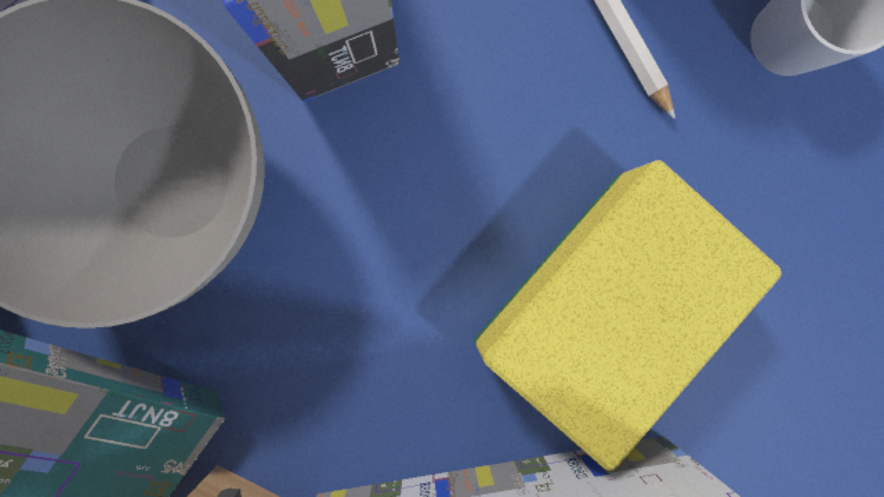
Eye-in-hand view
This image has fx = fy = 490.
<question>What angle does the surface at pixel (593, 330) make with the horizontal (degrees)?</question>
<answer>0</answer>
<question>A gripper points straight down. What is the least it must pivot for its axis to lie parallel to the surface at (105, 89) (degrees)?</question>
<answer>36</answer>
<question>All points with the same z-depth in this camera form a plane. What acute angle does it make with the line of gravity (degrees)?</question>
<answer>88</answer>
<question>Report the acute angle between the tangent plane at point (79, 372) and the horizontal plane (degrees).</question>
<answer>90</answer>
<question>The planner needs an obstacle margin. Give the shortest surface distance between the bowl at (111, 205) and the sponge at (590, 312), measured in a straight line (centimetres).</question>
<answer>10.3</answer>
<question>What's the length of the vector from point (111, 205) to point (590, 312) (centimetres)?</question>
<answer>21.8</answer>
